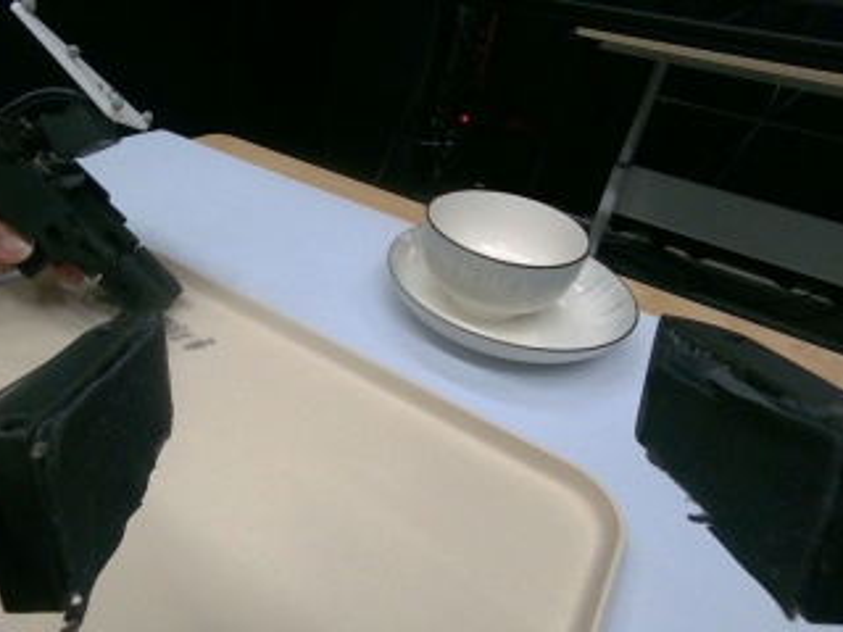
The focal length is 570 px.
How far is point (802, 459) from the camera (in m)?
0.063
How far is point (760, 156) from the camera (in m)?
1.629
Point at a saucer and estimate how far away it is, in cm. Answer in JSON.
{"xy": [578, 327], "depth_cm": 39.9}
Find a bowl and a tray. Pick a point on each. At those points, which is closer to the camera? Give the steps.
Bowl: pixel (517, 272), depth ≈ 34.9 cm
Tray: pixel (354, 509), depth ≈ 26.7 cm
Compare the depths: 26.7 < 34.9
Answer: tray
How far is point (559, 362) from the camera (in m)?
0.356
